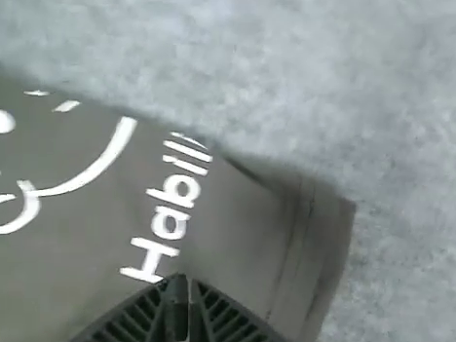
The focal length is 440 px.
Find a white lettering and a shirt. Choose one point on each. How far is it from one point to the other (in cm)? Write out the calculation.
White lettering: pixel (171, 217), depth: about 19.7 cm
Shirt: pixel (44, 274), depth: about 18.4 cm
Difference across the image: about 5.7 cm
Depth difference = 19.7 - 18.4 = 1.3 cm
Total distance = sqrt(difference across the image^2 + depth difference^2) = sqrt(5.7^2 + 1.3^2) = 5.8 cm
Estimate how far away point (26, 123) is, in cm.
18.8
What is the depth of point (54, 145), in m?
0.19
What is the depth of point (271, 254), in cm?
20.7
